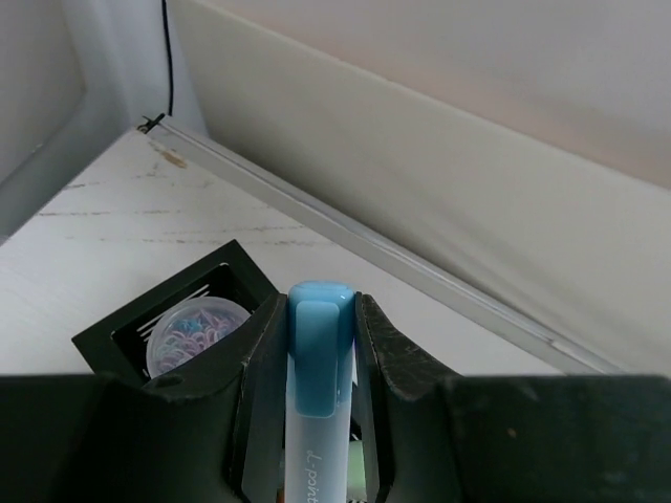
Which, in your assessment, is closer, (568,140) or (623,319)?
(568,140)

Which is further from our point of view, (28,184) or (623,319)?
(28,184)

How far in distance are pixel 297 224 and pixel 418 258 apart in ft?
0.48

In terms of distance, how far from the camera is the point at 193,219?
1.332ft

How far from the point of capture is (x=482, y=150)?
1.071 feet

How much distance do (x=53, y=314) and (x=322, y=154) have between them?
0.29 m

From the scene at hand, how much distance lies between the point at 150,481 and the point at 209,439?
0.033 ft

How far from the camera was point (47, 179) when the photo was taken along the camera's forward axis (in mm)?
473

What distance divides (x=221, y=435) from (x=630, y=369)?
1.807 feet

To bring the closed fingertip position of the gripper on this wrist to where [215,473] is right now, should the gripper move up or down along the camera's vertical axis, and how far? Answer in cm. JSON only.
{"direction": "down", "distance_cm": 1.7}

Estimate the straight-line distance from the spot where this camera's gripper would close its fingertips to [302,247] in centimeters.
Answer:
27.9

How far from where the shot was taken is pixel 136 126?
449 millimetres

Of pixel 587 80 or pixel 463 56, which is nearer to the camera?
pixel 587 80

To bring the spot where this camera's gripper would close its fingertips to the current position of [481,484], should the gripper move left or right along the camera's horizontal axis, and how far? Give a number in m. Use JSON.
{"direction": "right", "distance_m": 0.016}

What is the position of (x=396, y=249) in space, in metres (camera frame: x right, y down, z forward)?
(0.067, -0.009, 0.472)

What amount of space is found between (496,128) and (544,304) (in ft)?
0.76

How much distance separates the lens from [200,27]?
1.292ft

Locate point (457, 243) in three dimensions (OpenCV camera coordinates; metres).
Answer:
(0.127, -0.015, 0.438)

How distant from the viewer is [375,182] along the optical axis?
1.410 ft

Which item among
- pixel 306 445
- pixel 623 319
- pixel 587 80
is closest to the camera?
pixel 306 445

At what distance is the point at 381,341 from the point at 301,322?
38 mm

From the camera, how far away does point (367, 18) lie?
301mm

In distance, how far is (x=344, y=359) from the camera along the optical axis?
0.433 feet

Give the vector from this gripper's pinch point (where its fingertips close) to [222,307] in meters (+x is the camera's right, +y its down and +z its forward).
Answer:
(-0.059, 0.012, 0.081)

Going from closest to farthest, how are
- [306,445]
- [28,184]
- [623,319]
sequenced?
[306,445]
[623,319]
[28,184]

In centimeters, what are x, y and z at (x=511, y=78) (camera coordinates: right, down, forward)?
(12.0, -12.4, 28.2)

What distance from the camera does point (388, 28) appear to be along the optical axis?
0.30 metres
